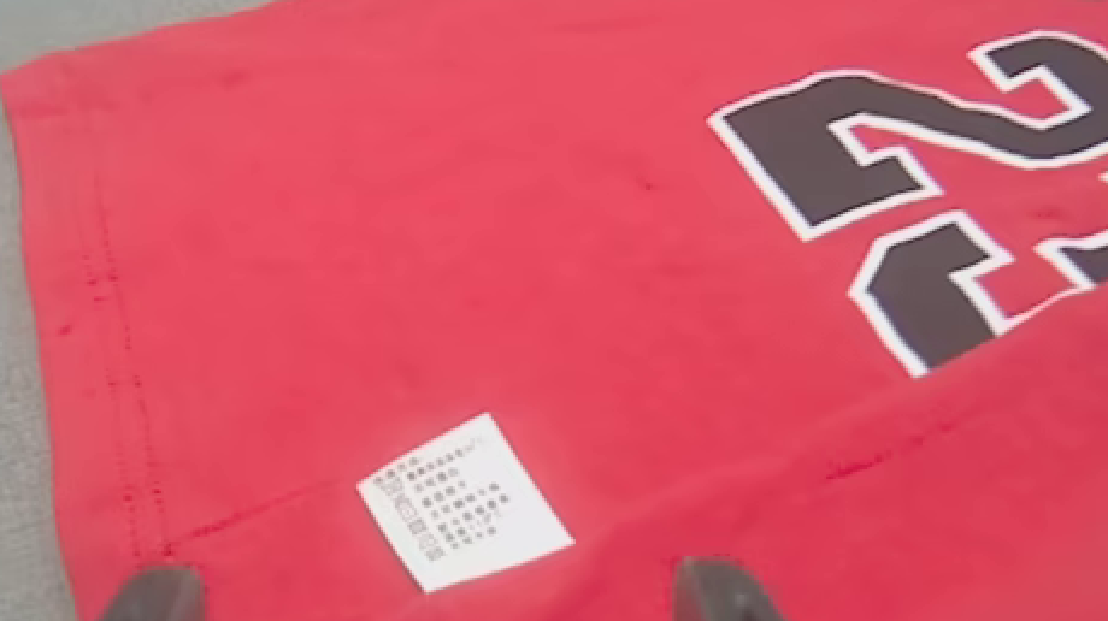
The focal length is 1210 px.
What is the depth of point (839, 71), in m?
0.252
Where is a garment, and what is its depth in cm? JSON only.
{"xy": [1106, 198], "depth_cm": 21.6}
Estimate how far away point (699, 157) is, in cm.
24.2
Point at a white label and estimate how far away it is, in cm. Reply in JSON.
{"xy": [466, 516], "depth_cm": 19.3}
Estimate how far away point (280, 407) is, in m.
0.214
